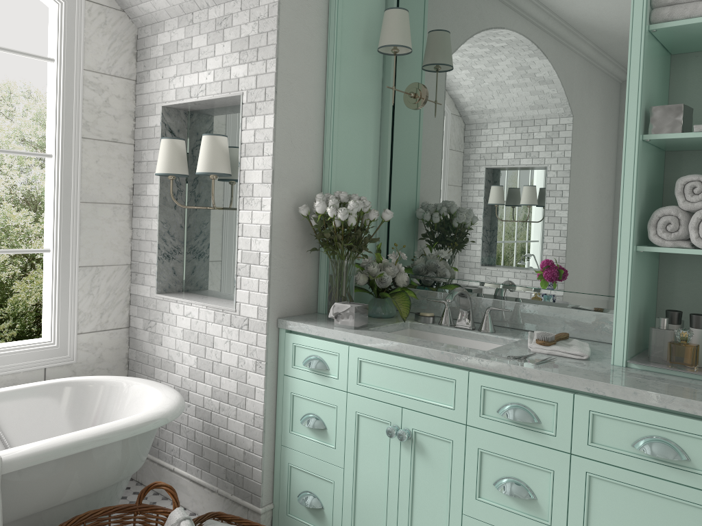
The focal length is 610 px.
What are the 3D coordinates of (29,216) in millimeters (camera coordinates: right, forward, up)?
(-4303, 8121, 277)

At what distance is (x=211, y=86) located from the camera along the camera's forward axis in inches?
127

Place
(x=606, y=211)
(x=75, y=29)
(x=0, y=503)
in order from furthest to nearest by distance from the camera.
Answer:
(x=75, y=29) → (x=606, y=211) → (x=0, y=503)

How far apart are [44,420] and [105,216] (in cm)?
117

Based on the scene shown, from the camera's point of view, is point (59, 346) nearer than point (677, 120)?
No

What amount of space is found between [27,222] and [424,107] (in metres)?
6.74

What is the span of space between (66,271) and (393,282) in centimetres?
183

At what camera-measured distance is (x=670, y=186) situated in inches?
101

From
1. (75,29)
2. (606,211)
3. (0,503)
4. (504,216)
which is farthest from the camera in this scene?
(75,29)

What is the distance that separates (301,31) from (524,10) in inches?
43.2

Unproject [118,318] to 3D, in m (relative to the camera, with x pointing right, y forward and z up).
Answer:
(-1.40, 3.66, -0.49)

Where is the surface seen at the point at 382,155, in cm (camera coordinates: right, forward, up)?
(18, 348, 47)

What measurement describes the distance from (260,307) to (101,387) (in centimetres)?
98

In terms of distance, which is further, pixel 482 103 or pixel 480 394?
pixel 482 103

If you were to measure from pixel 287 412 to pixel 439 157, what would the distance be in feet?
5.03

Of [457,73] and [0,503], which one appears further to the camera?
[457,73]

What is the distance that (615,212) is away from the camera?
8.84 feet

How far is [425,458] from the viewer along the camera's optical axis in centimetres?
248

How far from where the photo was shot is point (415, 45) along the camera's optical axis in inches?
132

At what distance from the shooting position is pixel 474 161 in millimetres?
3129

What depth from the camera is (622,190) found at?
226 centimetres

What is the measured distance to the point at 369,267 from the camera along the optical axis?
3.11m

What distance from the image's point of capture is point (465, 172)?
3.16 metres
